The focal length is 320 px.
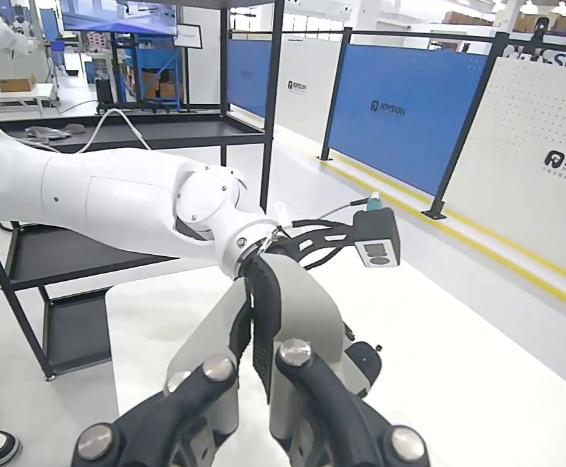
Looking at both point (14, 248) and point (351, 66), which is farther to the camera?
point (351, 66)

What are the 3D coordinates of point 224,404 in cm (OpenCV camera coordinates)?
(-1.5, 4.3, 7.8)

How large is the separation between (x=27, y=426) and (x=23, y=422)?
1.8 centimetres

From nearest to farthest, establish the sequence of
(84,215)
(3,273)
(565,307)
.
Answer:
(84,215)
(3,273)
(565,307)

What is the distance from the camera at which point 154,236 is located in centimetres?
32.2

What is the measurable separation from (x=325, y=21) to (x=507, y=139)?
456.3cm

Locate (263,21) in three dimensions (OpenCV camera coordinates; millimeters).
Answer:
(-305, -3097, 4859)

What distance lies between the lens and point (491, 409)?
40.5cm

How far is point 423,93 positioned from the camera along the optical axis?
1.932 metres

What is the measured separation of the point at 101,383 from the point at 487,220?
201.5 cm

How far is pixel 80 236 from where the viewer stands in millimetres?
898

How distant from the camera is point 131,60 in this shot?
2.789m

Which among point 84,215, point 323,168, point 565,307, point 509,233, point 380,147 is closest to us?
point 84,215

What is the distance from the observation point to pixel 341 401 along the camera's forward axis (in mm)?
72

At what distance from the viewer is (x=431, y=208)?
6.895ft

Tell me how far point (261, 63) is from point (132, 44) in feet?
3.476

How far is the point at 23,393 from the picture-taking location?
31.89 inches

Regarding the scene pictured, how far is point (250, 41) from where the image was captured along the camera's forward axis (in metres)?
2.784

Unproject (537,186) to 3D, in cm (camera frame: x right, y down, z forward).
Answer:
(122.8, -22.7, 161.6)

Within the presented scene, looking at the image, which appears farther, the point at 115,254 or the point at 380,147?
the point at 380,147

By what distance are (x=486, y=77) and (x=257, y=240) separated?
1874mm

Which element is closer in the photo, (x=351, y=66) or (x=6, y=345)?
(x=6, y=345)

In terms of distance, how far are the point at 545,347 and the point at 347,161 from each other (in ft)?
6.076
